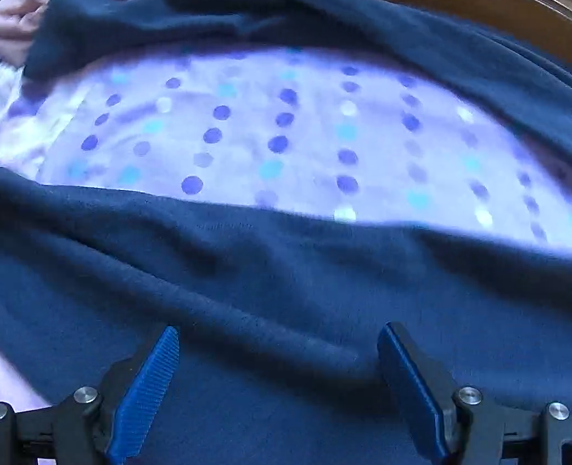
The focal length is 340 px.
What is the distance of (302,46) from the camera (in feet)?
0.702

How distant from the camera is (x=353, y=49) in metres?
0.211

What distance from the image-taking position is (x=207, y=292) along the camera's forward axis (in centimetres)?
13.8

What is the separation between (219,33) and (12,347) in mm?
242

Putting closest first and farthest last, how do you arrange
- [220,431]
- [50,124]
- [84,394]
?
[84,394] < [220,431] < [50,124]

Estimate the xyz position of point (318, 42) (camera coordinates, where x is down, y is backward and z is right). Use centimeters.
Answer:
(-13.5, -21.3, 2.4)

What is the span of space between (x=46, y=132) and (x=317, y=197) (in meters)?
0.204

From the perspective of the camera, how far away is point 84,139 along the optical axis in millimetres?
188

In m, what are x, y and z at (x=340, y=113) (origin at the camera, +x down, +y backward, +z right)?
(-0.069, -0.185, 0.032)

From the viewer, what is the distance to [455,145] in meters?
0.174

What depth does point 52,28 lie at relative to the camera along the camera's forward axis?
19.4 cm

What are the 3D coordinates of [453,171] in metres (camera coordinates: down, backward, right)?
(-0.033, -0.166, 0.091)

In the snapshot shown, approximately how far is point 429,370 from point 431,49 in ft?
0.697

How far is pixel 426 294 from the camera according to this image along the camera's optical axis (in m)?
0.134

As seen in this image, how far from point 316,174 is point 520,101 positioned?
0.163 metres

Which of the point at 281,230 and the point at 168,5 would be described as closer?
the point at 281,230

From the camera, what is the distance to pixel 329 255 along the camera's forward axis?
0.143 metres

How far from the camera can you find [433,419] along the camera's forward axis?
6.6 centimetres

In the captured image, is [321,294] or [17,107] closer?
[321,294]

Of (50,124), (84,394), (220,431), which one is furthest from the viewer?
(50,124)

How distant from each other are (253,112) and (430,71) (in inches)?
4.91

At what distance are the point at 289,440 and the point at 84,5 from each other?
0.324m

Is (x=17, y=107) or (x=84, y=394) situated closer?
(x=84, y=394)
